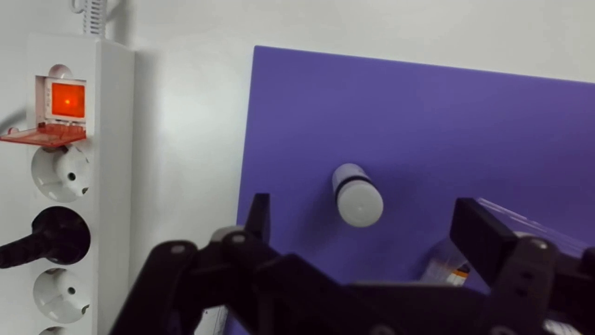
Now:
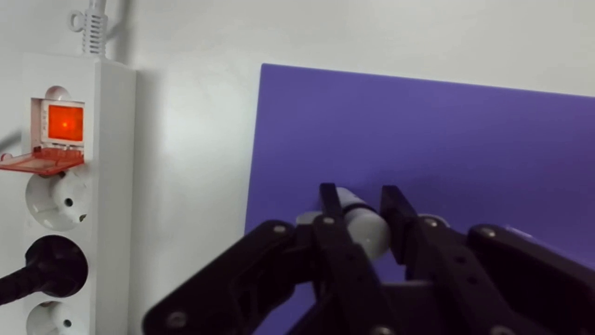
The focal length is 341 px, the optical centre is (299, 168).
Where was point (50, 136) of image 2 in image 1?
[53, 112]
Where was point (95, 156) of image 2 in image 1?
[96, 132]
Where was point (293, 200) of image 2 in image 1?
[284, 178]
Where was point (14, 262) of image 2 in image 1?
[20, 233]
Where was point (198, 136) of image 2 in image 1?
[194, 115]
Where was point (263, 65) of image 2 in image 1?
[256, 47]
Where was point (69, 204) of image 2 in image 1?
[72, 178]
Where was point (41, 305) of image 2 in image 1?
[46, 272]
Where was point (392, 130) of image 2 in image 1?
[379, 112]
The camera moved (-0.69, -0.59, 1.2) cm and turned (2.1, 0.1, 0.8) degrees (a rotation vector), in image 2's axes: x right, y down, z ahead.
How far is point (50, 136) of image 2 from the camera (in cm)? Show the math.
Same point in image 1: (53, 112)
Lens distortion: small
Without the rotation = (53, 112) rotated by (-2.1, -0.1, -0.8) degrees = (53, 128)
Parallax in y = 128 - 136 = -8 px, too small to triangulate
Depth by eye ≈ 20.3 cm
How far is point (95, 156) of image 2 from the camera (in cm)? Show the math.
Same point in image 1: (96, 132)
Lens distortion: small
Without the rotation = (96, 132) rotated by (-2.1, -0.1, -0.8) degrees = (95, 147)
Parallax in y = 147 - 156 = -9 px, too small to triangulate
Depth by eye ≈ 19.9 cm
